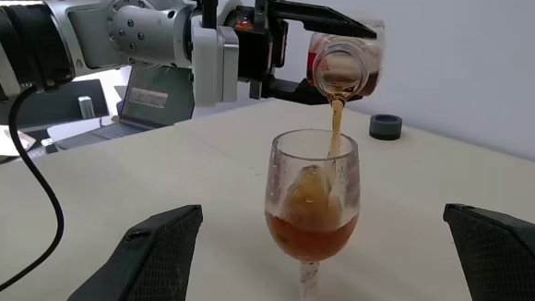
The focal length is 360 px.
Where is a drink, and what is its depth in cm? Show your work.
Location: (306, 246)
Edge pixels: (272, 236), (348, 239)
Size in pixels = sqrt((348 - 272)^2 + (239 - 236)^2) = 76 px
Actual size ≈ 5.3 cm
Depth = focal length * actual size / size in pixels = 360 * 5.3 / 76 = 25.1 cm
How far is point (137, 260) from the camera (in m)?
0.068
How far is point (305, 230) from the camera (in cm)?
24.0
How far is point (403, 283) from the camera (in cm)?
36.0
